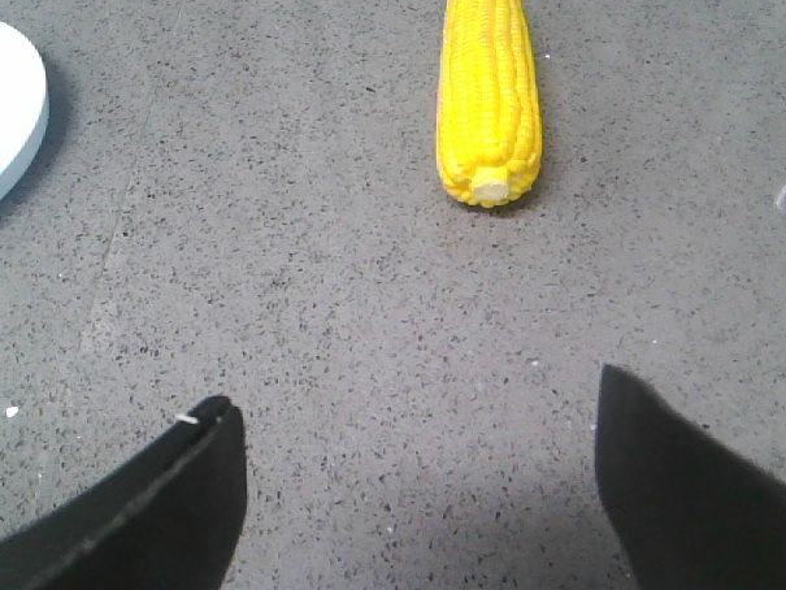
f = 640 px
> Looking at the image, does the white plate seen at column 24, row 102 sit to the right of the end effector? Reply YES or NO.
NO.
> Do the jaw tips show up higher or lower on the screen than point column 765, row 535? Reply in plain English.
The jaw tips are higher in the picture.
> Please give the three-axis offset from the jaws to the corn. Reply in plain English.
Move 30 millimeters to the right, 26 millimeters up and 193 millimeters forward.
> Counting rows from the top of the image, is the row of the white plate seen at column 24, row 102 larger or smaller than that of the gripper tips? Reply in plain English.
The row number is smaller for the white plate seen at column 24, row 102.
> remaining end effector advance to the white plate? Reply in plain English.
Approximately 258 millimeters.
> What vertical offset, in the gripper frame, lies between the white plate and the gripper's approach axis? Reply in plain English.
Around 30 millimeters up, I think.
